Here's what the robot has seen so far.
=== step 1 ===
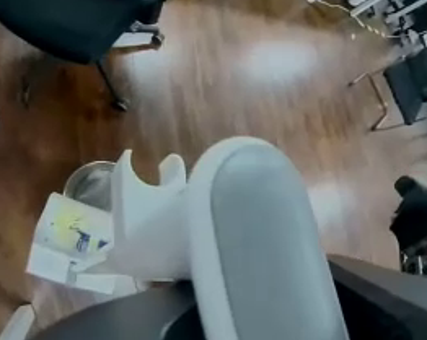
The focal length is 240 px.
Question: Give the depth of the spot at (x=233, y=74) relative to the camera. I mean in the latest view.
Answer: approx. 1.36 metres

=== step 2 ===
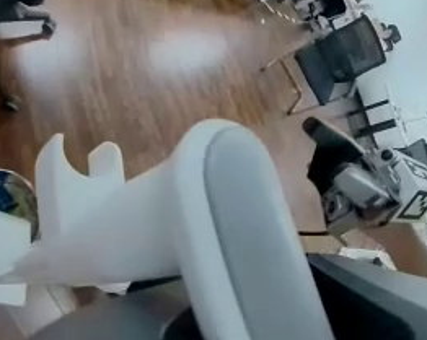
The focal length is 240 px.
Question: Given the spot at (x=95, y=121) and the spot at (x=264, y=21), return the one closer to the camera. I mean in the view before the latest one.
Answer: the spot at (x=95, y=121)

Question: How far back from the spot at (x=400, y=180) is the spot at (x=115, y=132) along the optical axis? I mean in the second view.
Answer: approx. 0.92 metres

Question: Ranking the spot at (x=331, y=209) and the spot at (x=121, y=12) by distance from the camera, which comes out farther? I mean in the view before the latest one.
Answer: the spot at (x=331, y=209)

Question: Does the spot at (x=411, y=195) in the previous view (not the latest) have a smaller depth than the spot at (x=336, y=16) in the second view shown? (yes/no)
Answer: yes

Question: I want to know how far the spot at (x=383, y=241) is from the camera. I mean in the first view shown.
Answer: approx. 1.78 metres

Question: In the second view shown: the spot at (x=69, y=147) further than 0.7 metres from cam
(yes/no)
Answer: yes

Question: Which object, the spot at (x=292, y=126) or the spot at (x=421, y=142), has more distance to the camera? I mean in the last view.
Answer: the spot at (x=421, y=142)

